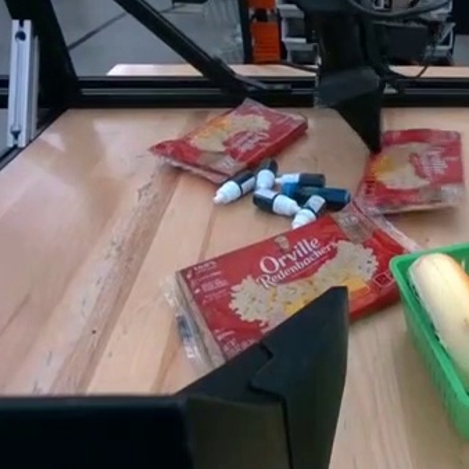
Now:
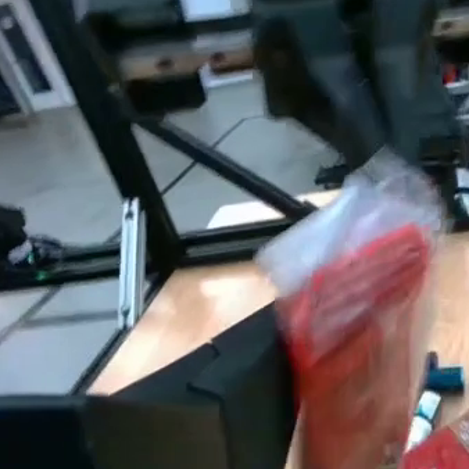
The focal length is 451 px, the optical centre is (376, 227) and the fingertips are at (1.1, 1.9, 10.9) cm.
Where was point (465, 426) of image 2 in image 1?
[342, 216]
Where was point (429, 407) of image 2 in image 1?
[314, 204]
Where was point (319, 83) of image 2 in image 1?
out of view
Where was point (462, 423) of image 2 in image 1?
[341, 214]
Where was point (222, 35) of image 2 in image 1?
out of view
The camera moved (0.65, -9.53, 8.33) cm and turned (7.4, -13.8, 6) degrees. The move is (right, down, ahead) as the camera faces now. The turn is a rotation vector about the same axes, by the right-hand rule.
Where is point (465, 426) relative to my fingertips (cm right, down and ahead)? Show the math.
Match in image 1: (342, 216)
Lens distortion: small
Corrected for the turn = (342, 216) rotated by (-7.4, 13.8, -6) degrees = (454, 273)
Shift in y = 273 - 426 = -153 px
Pixels from centre = 273 - 227 = 46 px
Depth = (focal length × move down - pixels from centre × move ahead) / shift = (451 × (-9.53) - 46 × 8.33) / (-153) = (-4298.03 - 383.18) / (-153) = -4681.21 / (-153) = 30.6 cm
Right of the camera = (x - centre x) × depth / focal length = (465 - 376) × 30.6 / 451 = 6.0 cm
Down from the camera = (y - centre y) × depth / focal length = (426 - 227) × 30.6 / 451 = 13.5 cm
From the fingertips = (right, down, depth) - fingertips = (6.0, 13.5, 30.6) - (1.1, 1.9, 10.9) = (4.9, 11.6, 19.7) cm
Between the fingers? no
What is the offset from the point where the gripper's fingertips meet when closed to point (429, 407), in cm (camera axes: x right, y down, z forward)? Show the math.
Match in image 1: (314, 204)
Lens distortion: small
Corrected for the turn = (314, 204) rotated by (-7.4, 13.8, -6) degrees = (424, 263)
Shift in y = 263 - 407 = -144 px
Pixels from centre = 263 - 227 = 36 px
Depth = (focal length × move down - pixels from centre × move ahead) / shift = (451 × (-9.53) - 36 × 8.33) / (-144) = (-4298.03 - 299.88) / (-144) = -4597.91 / (-144) = 31.9 cm
Right of the camera = (x - centre x) × depth / focal length = (429 - 376) × 31.9 / 451 = 3.7 cm
Down from the camera = (y - centre y) × depth / focal length = (407 - 227) × 31.9 / 451 = 12.7 cm
From the fingertips = (right, down, depth) - fingertips = (3.7, 12.7, 31.9) - (1.1, 1.9, 10.9) = (2.6, 10.8, 21.0) cm
Between the fingers? no
